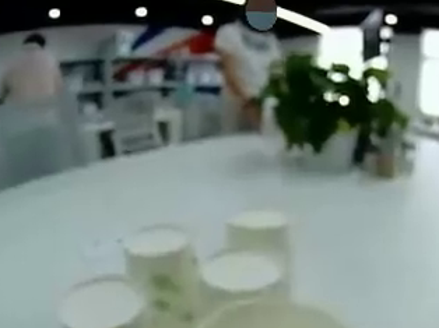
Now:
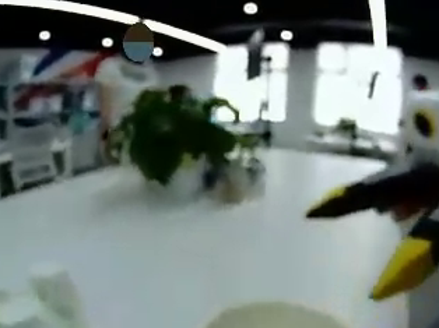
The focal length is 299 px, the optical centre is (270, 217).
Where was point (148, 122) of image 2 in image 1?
[306, 83]
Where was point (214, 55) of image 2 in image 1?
[317, 36]
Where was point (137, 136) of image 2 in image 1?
[291, 97]
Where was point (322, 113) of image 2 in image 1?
[427, 102]
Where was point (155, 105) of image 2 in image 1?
[308, 68]
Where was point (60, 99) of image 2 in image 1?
[161, 73]
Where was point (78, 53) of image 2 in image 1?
[179, 30]
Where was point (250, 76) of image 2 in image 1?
[367, 56]
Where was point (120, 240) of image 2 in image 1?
[285, 202]
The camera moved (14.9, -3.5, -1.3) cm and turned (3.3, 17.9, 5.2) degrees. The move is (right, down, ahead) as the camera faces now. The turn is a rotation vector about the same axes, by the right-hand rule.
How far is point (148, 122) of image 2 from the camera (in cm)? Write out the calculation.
Match in image 1: (306, 83)
Lens distortion: too large to triangulate
Estimated depth ≈ 64.8 cm
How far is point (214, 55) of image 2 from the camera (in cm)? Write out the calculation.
Match in image 1: (317, 36)
Lens distortion: too large to triangulate
Estimated depth ≈ 523.4 cm
